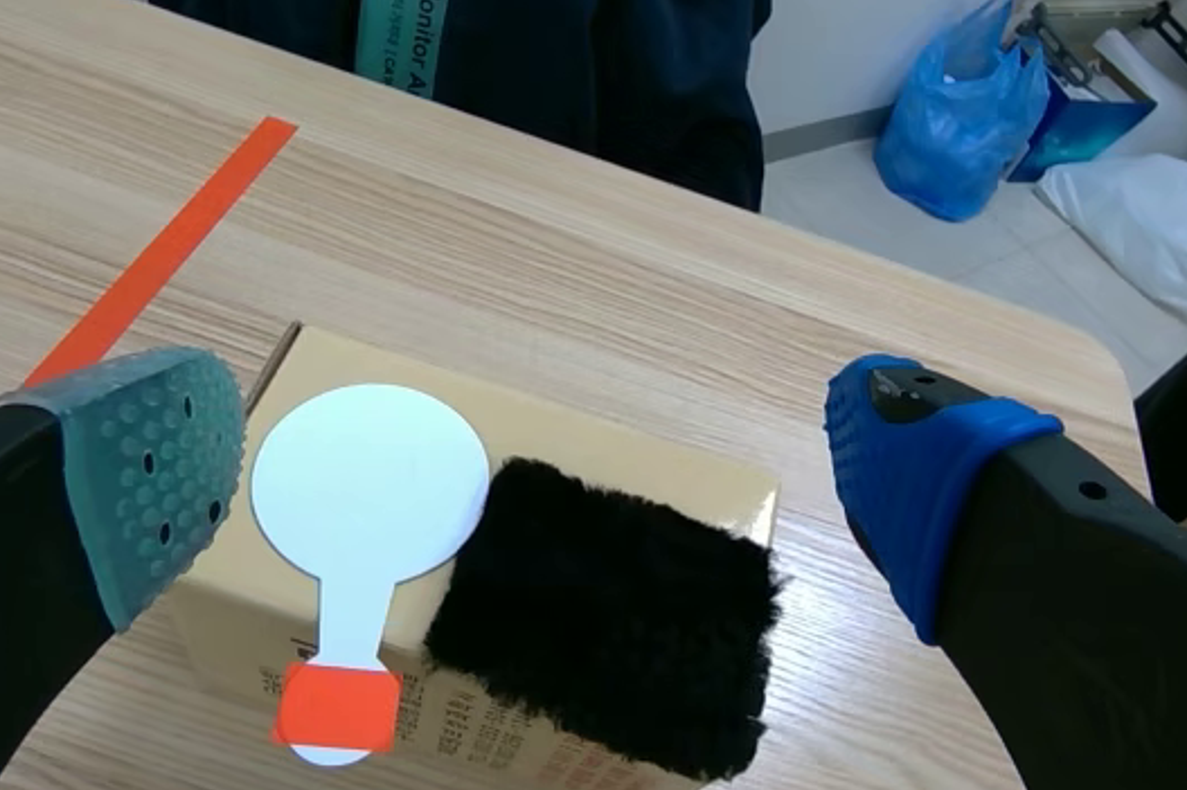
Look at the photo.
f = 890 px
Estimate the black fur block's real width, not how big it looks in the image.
~3.7 inches

